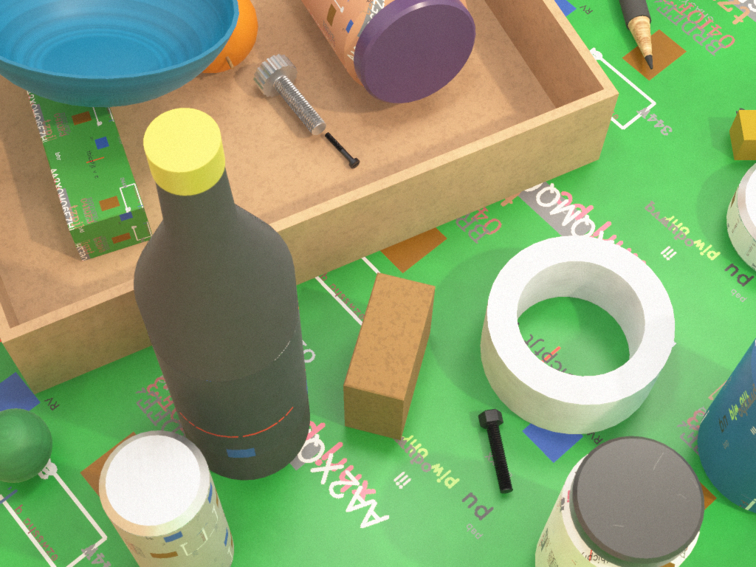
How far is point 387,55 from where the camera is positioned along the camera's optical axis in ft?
2.535

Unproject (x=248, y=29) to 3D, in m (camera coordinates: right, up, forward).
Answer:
(-0.087, 0.171, 0.822)

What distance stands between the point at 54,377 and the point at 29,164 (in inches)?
6.42

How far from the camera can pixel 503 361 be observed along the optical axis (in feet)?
2.330

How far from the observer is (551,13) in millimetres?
796

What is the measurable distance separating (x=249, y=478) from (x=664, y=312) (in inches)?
10.40

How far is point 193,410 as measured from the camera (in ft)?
2.090

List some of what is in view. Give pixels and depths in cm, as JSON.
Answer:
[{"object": "bolt", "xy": [343, 151], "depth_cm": 82.3}]

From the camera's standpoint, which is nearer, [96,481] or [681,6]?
[96,481]

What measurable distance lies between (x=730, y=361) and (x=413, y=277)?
20.6 cm

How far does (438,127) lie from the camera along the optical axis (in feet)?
2.754

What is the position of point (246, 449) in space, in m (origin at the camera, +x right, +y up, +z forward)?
(-0.073, -0.092, 0.678)

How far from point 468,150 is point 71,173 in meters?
0.249

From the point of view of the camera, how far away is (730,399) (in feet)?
2.185

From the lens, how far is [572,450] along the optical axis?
0.736m

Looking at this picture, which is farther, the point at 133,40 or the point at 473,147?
the point at 133,40

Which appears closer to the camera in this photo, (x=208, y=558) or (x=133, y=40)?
(x=208, y=558)

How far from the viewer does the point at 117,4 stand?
815mm
